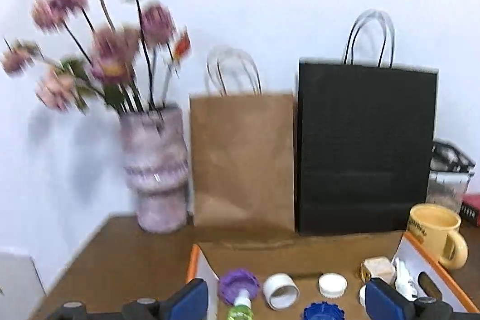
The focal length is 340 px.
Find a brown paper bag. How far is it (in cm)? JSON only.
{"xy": [242, 134], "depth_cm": 63.3}
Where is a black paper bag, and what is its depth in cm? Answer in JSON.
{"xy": [366, 122], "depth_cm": 58.5}
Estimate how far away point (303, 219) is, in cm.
65.1
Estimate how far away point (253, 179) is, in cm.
65.1
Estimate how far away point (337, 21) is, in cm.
61.0
